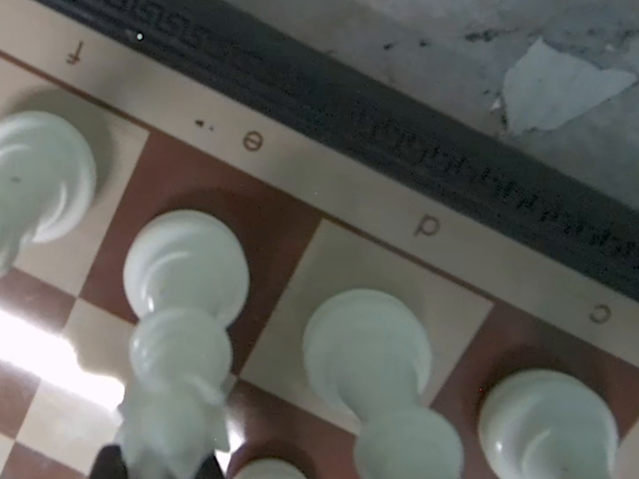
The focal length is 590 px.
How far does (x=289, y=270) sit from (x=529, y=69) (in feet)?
0.17

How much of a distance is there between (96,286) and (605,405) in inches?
3.24

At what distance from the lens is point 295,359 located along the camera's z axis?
0.11 metres

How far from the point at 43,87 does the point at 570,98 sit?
90 mm

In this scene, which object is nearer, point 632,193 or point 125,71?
point 125,71

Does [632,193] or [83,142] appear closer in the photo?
[83,142]

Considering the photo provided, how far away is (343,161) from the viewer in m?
0.10

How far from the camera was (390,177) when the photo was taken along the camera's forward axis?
0.330 feet

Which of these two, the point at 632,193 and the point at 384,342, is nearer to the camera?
the point at 384,342

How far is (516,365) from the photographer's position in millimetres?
116

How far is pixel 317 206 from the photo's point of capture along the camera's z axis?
0.329 ft

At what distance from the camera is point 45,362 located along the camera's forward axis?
4.02 inches

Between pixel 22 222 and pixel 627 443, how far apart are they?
0.11 metres

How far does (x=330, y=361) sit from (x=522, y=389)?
3.3 centimetres

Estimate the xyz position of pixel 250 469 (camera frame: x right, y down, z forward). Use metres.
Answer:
(-0.013, 0.037, 0.113)

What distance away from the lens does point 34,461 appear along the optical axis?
10.9cm

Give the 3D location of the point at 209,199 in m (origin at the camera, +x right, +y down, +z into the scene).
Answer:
(-0.018, -0.006, 0.097)

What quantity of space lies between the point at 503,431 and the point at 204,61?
0.239ft

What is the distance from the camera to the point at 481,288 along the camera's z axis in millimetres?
110

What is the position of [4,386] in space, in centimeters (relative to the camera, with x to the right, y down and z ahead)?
(-5.7, 2.6, 10.3)

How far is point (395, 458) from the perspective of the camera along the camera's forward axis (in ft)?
0.27
